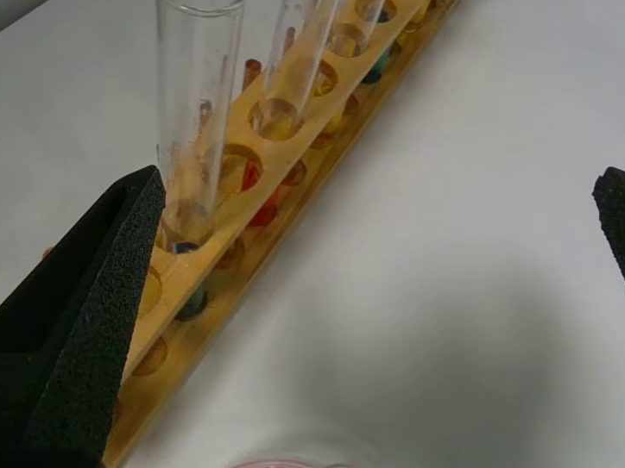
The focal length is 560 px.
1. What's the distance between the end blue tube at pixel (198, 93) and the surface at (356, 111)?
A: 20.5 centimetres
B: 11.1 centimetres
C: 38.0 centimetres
A
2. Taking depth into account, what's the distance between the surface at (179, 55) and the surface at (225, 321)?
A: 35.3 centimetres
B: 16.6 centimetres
B
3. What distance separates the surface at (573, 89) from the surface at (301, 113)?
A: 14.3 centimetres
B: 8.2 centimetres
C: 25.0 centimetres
C
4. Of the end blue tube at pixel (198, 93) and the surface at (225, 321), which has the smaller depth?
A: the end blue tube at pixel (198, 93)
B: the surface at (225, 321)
A
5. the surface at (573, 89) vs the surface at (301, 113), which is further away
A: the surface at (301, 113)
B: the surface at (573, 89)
B
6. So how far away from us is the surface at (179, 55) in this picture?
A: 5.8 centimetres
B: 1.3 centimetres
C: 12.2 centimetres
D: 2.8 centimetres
C
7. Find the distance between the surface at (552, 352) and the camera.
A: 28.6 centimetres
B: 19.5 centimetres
A
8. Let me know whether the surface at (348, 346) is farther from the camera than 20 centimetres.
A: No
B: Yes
B
